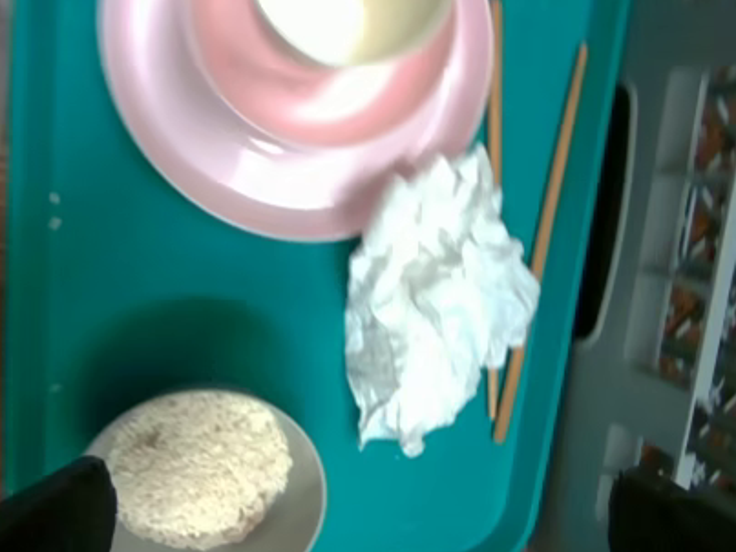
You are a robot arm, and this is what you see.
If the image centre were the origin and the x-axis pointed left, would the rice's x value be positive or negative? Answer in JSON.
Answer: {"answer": "positive"}
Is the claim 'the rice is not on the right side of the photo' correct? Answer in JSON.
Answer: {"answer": "yes"}
